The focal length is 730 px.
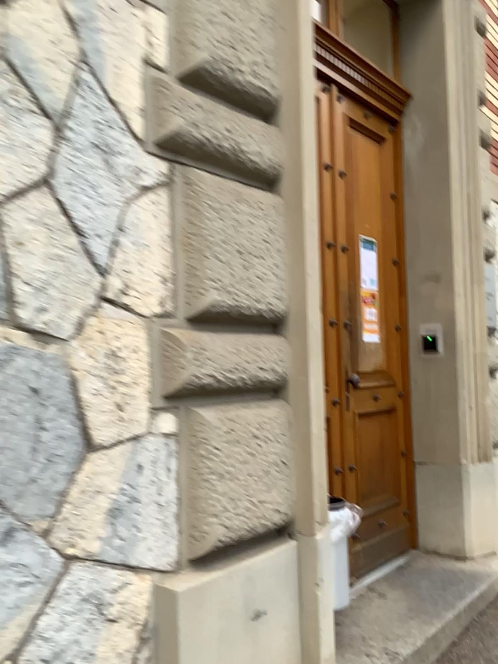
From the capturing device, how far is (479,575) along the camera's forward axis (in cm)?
409

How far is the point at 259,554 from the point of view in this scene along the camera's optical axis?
2.50 m

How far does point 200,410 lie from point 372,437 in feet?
7.09

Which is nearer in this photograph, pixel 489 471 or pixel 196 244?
pixel 196 244

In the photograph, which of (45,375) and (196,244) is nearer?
(45,375)

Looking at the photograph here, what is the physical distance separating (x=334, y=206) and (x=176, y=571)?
87.9 inches

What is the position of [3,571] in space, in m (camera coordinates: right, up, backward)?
(-0.59, -0.57, -1.73)

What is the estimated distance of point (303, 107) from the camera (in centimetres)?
283

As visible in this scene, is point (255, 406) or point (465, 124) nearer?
point (255, 406)

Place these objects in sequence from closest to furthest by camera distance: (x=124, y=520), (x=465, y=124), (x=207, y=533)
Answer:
(x=124, y=520)
(x=207, y=533)
(x=465, y=124)

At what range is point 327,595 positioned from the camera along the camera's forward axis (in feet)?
9.42

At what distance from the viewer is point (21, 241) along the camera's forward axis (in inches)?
72.5

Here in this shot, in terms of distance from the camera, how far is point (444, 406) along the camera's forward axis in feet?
14.3

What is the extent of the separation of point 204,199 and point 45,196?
1.98 ft

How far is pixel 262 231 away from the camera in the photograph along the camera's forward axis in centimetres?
257

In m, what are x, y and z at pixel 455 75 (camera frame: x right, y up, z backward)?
(1.24, 1.54, -4.42)

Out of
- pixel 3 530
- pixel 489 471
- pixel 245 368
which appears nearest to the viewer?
pixel 3 530

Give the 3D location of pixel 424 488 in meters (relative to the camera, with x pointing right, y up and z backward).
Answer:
(1.04, -0.93, -4.36)

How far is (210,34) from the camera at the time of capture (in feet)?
8.08

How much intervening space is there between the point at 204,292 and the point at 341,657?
161 centimetres

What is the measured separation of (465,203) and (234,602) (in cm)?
304

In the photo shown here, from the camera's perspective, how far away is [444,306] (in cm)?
439

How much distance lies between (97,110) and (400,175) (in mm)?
2794
